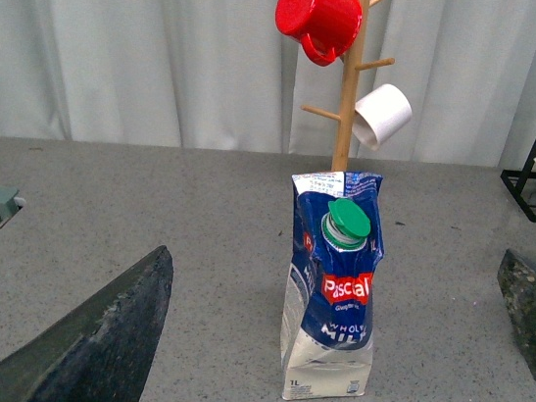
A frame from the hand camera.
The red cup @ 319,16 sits 36.1cm from the gripper's fingertips.
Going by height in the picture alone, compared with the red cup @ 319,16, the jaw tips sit lower.
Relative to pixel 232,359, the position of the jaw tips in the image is higher.
